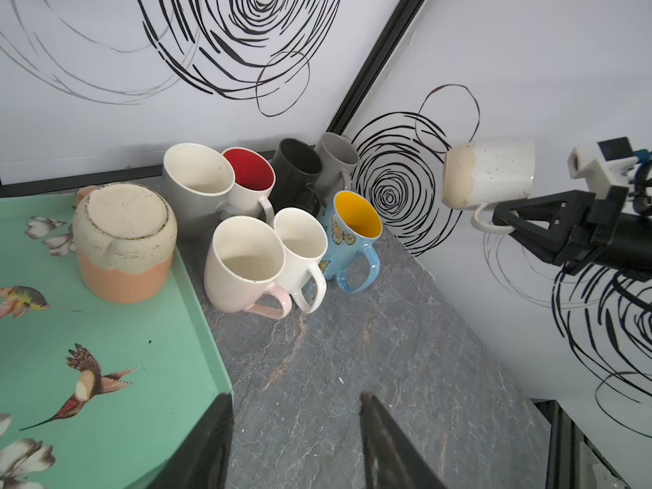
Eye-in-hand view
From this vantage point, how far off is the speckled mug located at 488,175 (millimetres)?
approximately 348 millimeters
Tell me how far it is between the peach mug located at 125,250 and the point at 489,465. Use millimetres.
approximately 559 millimeters
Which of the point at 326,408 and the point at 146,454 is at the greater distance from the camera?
the point at 326,408
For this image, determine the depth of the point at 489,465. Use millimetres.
approximately 433 millimeters
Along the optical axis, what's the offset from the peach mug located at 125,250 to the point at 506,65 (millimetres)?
approximately 277 millimeters
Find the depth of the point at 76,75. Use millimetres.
approximately 281 millimeters
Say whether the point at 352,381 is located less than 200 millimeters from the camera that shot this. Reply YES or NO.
NO
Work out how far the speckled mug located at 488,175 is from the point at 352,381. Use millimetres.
approximately 300 millimeters
